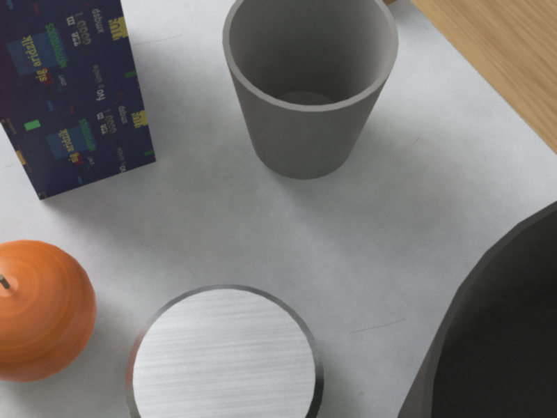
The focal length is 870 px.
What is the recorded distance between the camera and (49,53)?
0.348 meters

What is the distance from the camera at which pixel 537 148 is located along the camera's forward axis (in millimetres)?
460

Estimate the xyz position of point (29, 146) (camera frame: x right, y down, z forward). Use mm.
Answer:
(-114, -29, 397)

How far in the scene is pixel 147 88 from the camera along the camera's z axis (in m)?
0.472

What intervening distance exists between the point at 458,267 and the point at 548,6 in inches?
40.35

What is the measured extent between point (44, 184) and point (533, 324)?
247 mm

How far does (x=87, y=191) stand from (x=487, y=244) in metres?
0.205

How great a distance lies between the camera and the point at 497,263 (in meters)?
0.324

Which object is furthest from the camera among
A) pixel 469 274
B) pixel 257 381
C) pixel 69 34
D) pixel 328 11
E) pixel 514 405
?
pixel 328 11

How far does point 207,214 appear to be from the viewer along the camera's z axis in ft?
1.440

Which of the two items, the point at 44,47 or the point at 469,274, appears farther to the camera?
the point at 44,47

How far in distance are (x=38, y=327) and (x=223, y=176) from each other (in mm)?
133

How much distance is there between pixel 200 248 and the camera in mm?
431

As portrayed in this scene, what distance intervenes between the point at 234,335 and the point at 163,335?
31mm

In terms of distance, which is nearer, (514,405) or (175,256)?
(514,405)

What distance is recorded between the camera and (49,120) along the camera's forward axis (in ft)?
1.267

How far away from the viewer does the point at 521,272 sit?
36.8cm

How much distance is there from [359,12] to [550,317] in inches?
6.72

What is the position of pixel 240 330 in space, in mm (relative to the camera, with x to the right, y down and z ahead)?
(-16, 53, 375)

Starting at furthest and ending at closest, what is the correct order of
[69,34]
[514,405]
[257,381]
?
1. [514,405]
2. [257,381]
3. [69,34]

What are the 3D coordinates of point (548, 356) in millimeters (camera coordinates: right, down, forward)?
(126, 69, 405)

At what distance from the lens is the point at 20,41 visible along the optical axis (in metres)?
0.336
